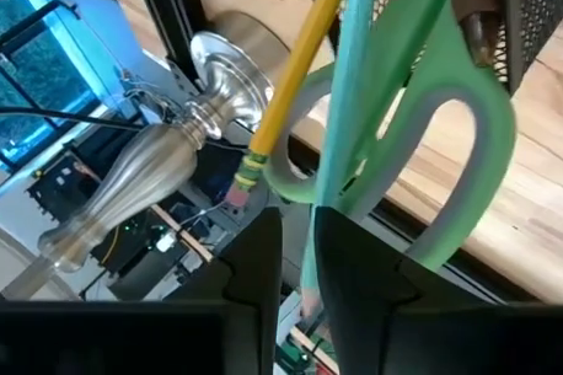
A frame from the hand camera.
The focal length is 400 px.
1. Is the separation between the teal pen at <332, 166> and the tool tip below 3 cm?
yes
